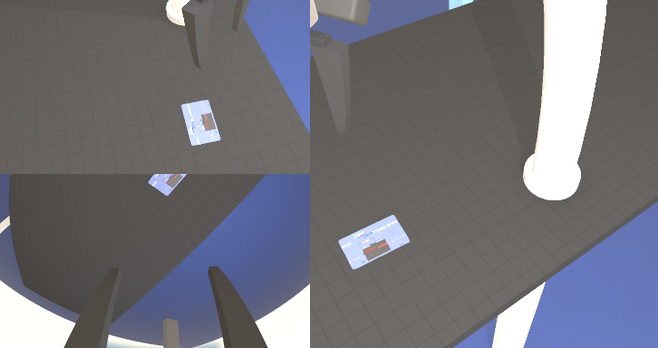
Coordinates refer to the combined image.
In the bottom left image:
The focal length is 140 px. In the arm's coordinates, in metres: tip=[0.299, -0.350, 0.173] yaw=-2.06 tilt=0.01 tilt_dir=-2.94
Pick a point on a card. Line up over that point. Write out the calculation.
Card: pixel (169, 174)
Where the gripper would land: (162, 184)
Offset right in the image ≈ 0.017 m
Offset up in the image ≈ 0.024 m
Image right, in the arm's axes = (cos(yaw), sin(yaw)) = (cos(-2.06), sin(-2.06)) = (-0.470, -0.883)
Image up, in the arm's axes = (-sin(yaw), cos(yaw)) = (0.883, -0.470)
Move = offset right × image right + offset up × image up = 0.017 × (-0.470, -0.883) + 0.024 × (0.883, -0.470) = (0.013, -0.026) m
New position = tip + move = (0.299, -0.350) + (0.013, -0.026) = (0.312, -0.376) m
Distance to move = √(0.013² + (-0.026)²) = 0.029 m
Lined up before the move (within 0.02 m)? 0.029 ≥ 0.02, so no
